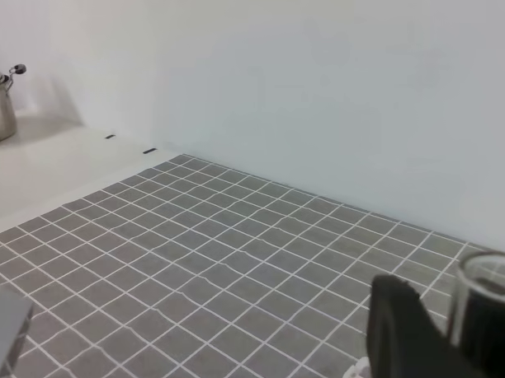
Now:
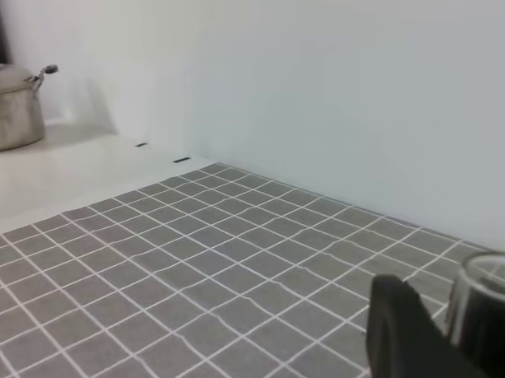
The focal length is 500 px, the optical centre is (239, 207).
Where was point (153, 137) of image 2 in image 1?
[120, 130]
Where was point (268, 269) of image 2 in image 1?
[235, 242]
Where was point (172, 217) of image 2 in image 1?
[154, 205]
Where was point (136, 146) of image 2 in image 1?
[105, 138]
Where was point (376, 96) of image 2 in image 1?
[307, 107]
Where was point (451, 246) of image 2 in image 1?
[363, 217]
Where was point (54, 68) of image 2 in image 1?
[23, 68]
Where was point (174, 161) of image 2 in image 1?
[143, 152]
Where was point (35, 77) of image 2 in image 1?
[6, 77]
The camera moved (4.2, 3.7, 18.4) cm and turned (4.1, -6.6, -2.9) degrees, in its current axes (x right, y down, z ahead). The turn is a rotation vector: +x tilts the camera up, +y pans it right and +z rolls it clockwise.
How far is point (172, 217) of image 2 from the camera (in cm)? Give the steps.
Match in image 1: (154, 205)
Lens distortion: small
Without the rotation = (154, 205) rotated by (-4.1, 6.6, 2.9) degrees = (212, 238)
Shift in x = 212 - 172 = 40 px
Pixels from centre = 212 - 239 = -27 px
Depth = (focal length * move right - pixels from centre * move ahead) / shift = (500 * 4.2 - (-27) * 18.4) / 40 = (2100 - (-496.8)) / 40 = 2596.8 / 40 = 64.9 cm
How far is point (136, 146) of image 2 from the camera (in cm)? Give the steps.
Match in image 1: (105, 138)
Lens distortion: small
Without the rotation = (105, 138) rotated by (-4.1, 6.6, 2.9) degrees = (169, 170)
Shift in x = 169 - 136 = 33 px
Pixels from centre = 169 - 239 = -70 px
Depth = (focal length * move right - pixels from centre * move ahead) / shift = (500 * 4.2 - (-70) * 18.4) / 33 = (2100 - (-1288)) / 33 = 3388 / 33 = 102.7 cm
